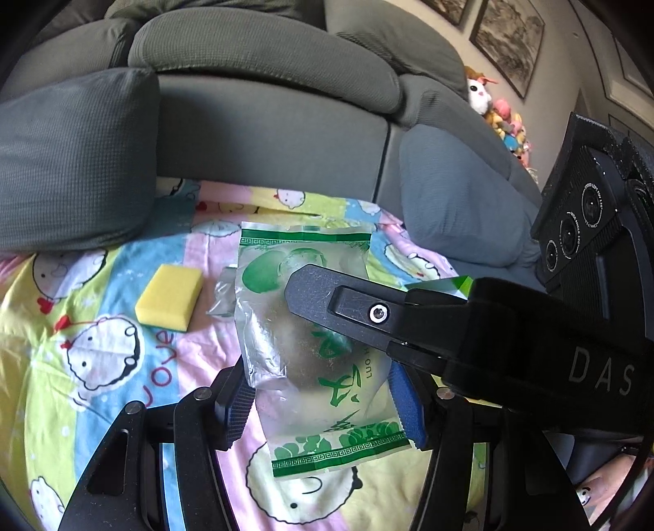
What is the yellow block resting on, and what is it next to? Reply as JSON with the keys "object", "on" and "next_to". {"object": "yellow block", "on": "colourful cartoon-print cloth", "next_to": "clear and green plastic packet"}
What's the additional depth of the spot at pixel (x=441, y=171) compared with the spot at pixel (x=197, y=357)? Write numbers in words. Thirty-three centimetres
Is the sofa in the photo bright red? No, the sofa is grey.
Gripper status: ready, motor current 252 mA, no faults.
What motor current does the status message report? 252 mA
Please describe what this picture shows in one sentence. A black gripper reaches over a clear and green plastic packet and a yellow block on a colourful cartoon-print cloth, with a grey sofa and cushions behind.
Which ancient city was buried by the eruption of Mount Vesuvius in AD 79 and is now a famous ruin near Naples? Pompeii
